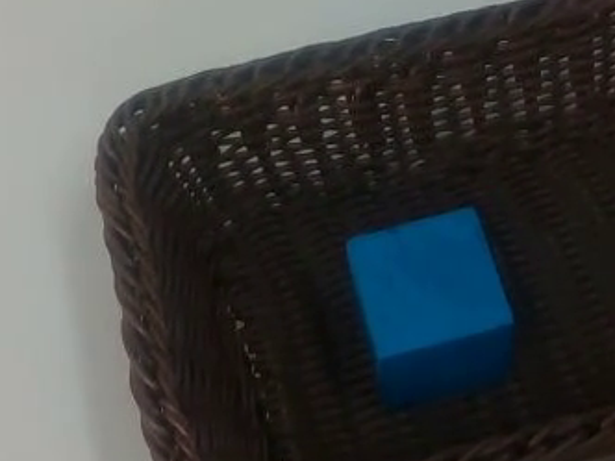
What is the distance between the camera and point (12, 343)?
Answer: Approx. 0.471 meters.
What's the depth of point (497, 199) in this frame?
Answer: Approx. 0.479 meters.
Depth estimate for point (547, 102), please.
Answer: Approx. 0.482 meters.
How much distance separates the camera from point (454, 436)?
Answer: Approx. 0.420 meters.
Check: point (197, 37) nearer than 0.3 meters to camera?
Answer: No.
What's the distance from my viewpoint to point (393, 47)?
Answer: Approx. 0.455 meters.
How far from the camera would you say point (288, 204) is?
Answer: Approx. 0.482 meters.
